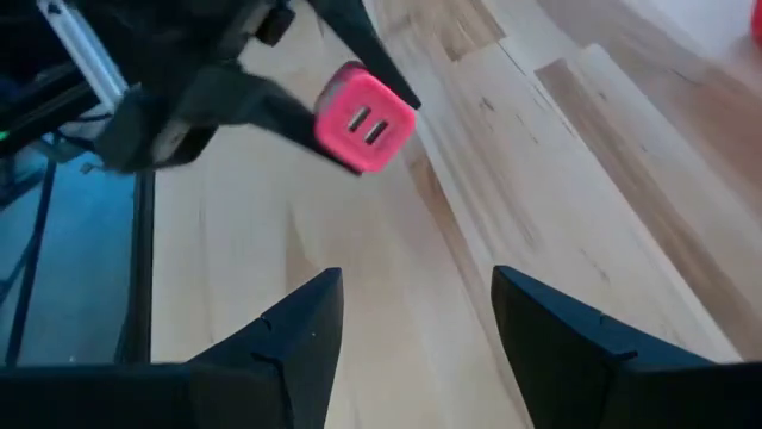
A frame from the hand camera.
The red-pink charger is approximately 1.6 in in width.
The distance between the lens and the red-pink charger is 6.1 in.
